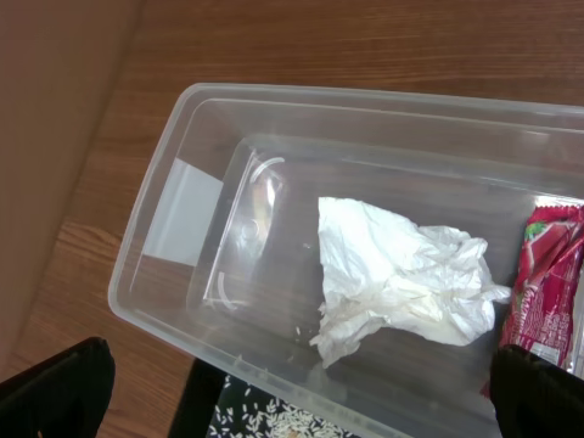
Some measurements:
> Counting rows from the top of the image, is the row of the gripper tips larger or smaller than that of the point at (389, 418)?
Smaller
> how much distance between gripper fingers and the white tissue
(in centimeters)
About 19.0 cm
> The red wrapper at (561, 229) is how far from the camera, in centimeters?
About 25.3 cm
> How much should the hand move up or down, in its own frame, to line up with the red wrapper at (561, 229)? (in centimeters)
Down by 4.4 cm
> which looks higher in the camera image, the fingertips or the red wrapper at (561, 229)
The red wrapper at (561, 229)
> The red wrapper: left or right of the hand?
Right
